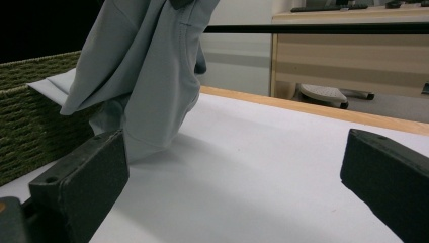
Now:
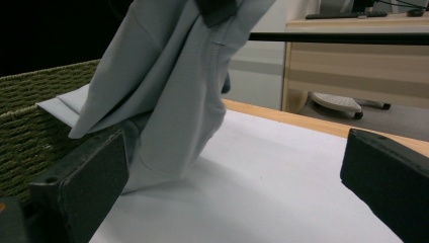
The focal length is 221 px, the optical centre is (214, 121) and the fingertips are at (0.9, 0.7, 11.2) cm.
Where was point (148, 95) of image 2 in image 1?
[129, 73]
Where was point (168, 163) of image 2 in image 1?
[150, 131]
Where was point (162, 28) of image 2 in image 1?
[136, 11]
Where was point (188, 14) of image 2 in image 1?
out of view
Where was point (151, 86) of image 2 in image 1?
[130, 64]
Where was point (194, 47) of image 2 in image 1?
[165, 27]
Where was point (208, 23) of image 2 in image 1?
[175, 6]
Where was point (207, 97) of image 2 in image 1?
[181, 72]
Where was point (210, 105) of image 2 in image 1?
[185, 80]
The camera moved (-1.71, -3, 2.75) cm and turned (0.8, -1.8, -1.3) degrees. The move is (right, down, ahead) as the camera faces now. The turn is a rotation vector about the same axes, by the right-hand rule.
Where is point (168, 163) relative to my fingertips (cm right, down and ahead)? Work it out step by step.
Same point in image 1: (150, 131)
Lens distortion: small
Corrected for the turn = (150, 131) rotated by (-0.8, 1.8, 1.3) degrees = (157, 133)
Parallax in y = 133 − 163 = -30 px
Pixels from centre = 133 − 121 = 12 px
Depth = (focal length × move down − pixels from centre × move ahead) / parallax = (221 × (-3) − 12 × 2.75) / (-30) = (-663 − 33) / (-30) = -696 / (-30) = 23.2 cm
Right of the camera = (x − centre x) × depth / focal length = (168 − 214) × 23.2 / 221 = -4.8 cm
Down from the camera = (y − centre y) × depth / focal length = (163 − 121) × 23.2 / 221 = 4.4 cm
Offset = (right, down, depth) − fingertips = (-4.8, 4.4, 23.2) − (0.9, 0.7, 11.2) = (-5.7, 3.7, 12.0) cm
Between the fingers? no
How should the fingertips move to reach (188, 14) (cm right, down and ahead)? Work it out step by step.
Same point in image 1: out of view, so can't triangulate
Depth ≈ 16.5 cm
Right of the camera = (x − centre x) × depth / focal length = (188 − 214) × 16.5 / 221 = -1.9 cm
Down from the camera = (y − centre y) × depth / focal length = (14 − 121) × 16.5 / 221 = -8.0 cm
Offset = (right, down, depth) − fingertips = (-1.9, -8.0, 16.5) − (0.9, 0.7, 11.2) = (-2.8, -8.7, 5.3) cm
Between the fingers? no
